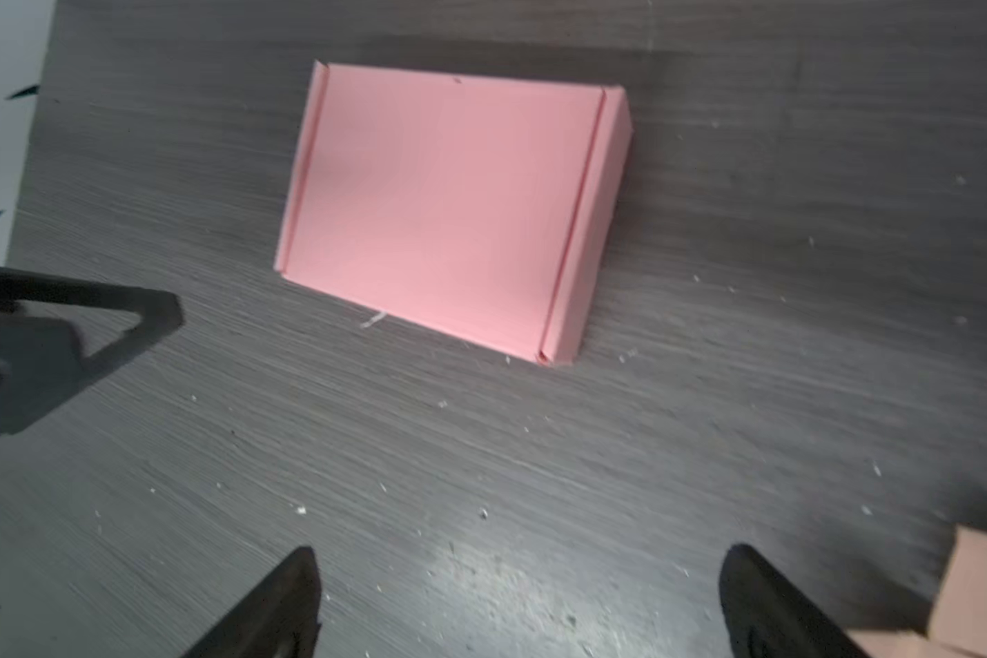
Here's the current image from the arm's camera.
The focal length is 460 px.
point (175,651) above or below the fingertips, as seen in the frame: Below.
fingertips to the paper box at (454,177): Left: 0.027 m, up: 0.044 m, forward: 0.137 m.
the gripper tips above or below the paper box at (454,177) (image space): Below.
